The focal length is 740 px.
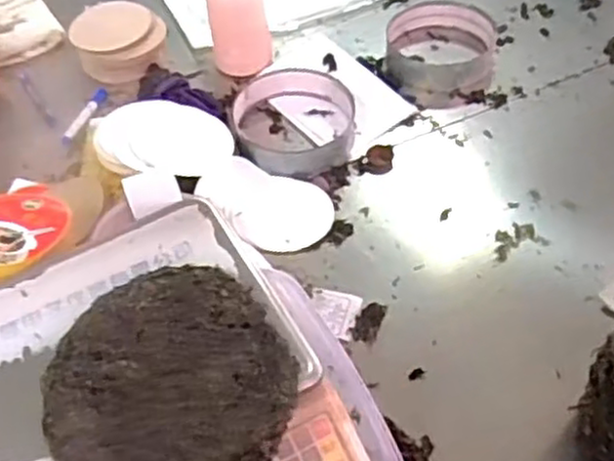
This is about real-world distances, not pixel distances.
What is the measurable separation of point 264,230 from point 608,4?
782 millimetres

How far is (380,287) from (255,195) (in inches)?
8.99

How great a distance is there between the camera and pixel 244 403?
1.727 feet

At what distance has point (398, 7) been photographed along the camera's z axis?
1364 millimetres

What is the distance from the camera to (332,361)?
2.350 ft

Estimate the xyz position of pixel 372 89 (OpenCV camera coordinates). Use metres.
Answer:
(0.105, -0.227, 1.213)

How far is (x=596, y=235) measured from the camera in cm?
102.1

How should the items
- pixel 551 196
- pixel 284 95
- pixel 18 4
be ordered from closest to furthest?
pixel 551 196 → pixel 284 95 → pixel 18 4

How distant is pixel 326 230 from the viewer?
1.034 meters

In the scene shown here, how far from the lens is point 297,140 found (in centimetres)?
113.4

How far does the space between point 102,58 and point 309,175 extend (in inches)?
15.92

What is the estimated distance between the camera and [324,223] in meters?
1.042

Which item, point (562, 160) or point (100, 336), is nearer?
point (100, 336)

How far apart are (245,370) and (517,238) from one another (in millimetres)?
592

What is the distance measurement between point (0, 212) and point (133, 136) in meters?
0.249

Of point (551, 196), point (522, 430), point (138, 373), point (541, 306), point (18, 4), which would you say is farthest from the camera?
point (18, 4)

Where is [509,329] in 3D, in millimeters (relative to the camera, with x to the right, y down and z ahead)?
(254, 125, 937)

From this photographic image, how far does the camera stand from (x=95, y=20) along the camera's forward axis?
47.20 inches

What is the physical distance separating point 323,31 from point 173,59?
0.878 ft

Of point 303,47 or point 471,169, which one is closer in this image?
point 471,169

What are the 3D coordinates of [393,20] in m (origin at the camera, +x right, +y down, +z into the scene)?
(0.148, -0.358, 1.299)

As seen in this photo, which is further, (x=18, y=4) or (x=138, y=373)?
(x=18, y=4)

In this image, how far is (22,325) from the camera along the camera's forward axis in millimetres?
603
